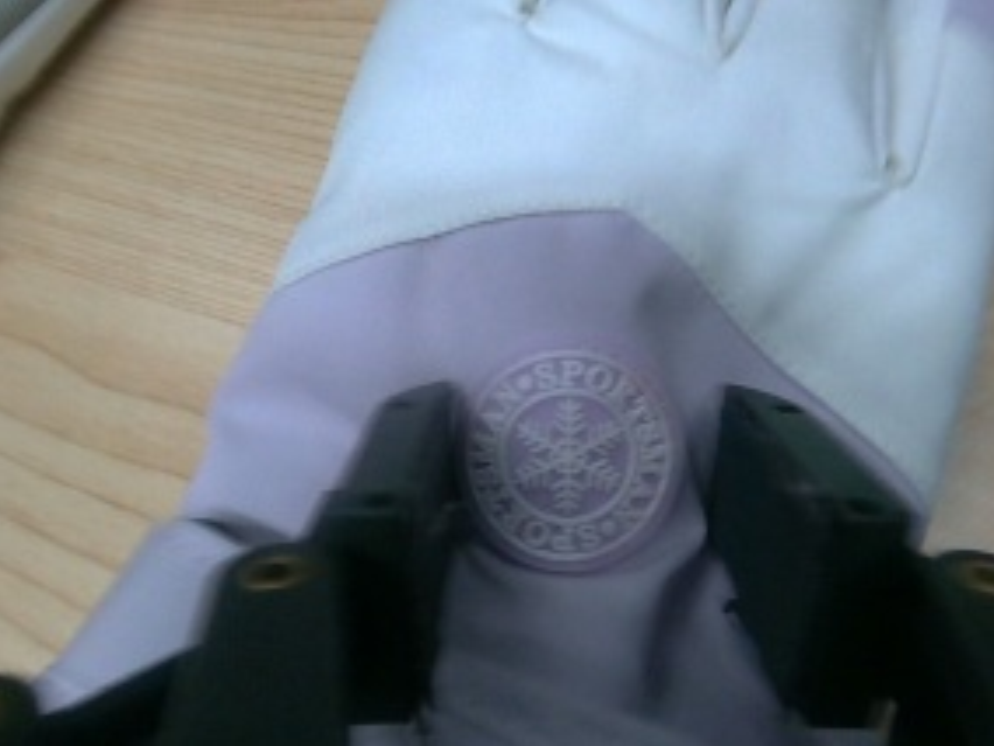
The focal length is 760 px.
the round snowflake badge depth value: 9.4 centimetres.
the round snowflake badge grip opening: 2.7 centimetres.
